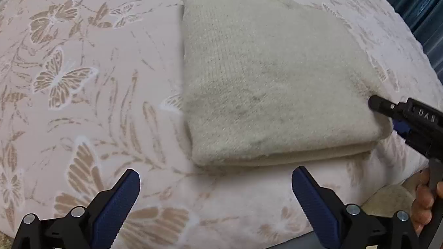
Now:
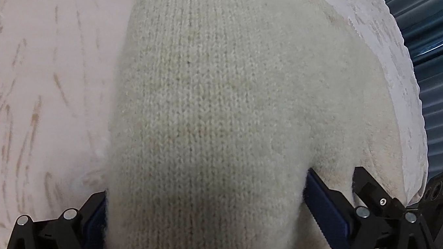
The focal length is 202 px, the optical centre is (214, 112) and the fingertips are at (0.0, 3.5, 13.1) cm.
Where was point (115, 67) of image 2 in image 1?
[176, 51]
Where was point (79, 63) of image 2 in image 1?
[156, 53]
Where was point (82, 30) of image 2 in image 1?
[152, 39]
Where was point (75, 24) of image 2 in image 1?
[147, 37]
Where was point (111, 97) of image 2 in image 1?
[178, 64]
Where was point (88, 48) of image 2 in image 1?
[159, 46]
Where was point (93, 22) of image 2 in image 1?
[158, 35]
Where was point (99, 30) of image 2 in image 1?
[162, 37]
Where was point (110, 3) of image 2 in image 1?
[163, 25]
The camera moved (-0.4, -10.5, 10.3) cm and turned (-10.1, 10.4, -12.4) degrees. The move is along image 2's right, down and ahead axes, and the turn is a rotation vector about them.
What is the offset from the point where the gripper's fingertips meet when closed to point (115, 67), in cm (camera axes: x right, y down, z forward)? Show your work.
Match in image 1: (176, 51)
Lens distortion: large, but it has little effect on this depth
Without the rotation = (176, 51) rotated by (10.1, -10.4, 12.4) degrees = (152, -7)
Disparity in y = -7 - 67 = -74 px
Pixels from centre = -7 - 112 = -119 px
Depth = (focal length * move down - pixels from centre * move ahead) / disparity = (202 * (-10.5) - (-119) * 10.3) / (-74) = (-2121 - (-1225.7)) / (-74) = -895.3 / (-74) = 12.1 cm
Right of the camera ≈ -6.7 cm
Down from the camera ≈ -3.0 cm
From the fingertips = (right, down, depth) - fingertips = (-6.7, -3.0, 12.1) - (0.0, 3.5, 13.1) = (-6.7, -6.5, -1.0) cm
Between the fingers? no
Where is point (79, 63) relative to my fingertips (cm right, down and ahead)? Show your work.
Match in image 1: (156, 53)
Lens distortion: large, but it has little effect on this depth
Without the rotation = (156, 53) rotated by (10.1, -10.4, 12.4) degrees = (128, -11)
Disparity in y = -11 - 63 = -74 px
Pixels from centre = -11 - 112 = -123 px
Depth = (focal length * move down - pixels from centre * move ahead) / disparity = (202 * (-10.5) - (-123) * 10.3) / (-74) = (-2121 - (-1266.9)) / (-74) = -854.1 / (-74) = 11.5 cm
Right of the camera ≈ -9.5 cm
Down from the camera ≈ -3.4 cm
From the fingertips = (right, down, depth) - fingertips = (-9.5, -3.4, 11.5) - (0.0, 3.5, 13.1) = (-9.5, -6.9, -1.6) cm
Between the fingers? no
